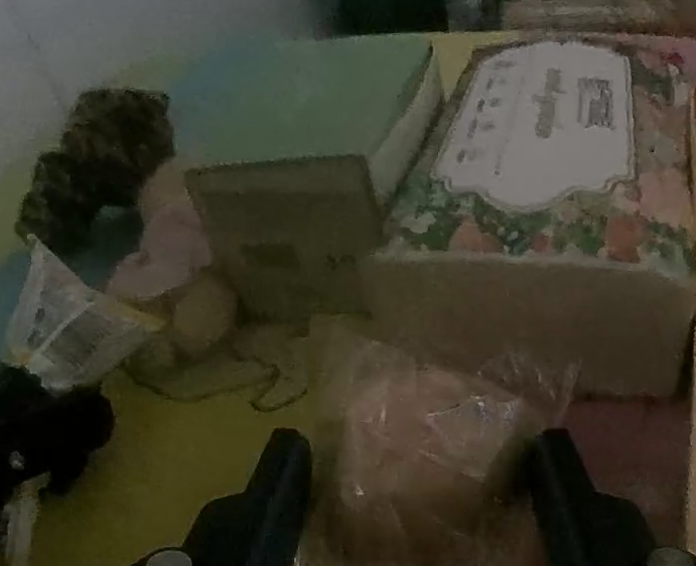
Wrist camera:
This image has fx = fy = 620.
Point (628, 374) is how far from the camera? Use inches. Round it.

6

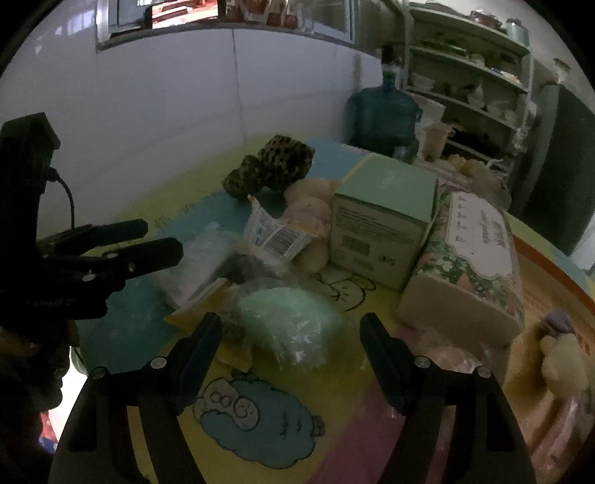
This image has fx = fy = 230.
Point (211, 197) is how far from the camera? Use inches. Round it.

11

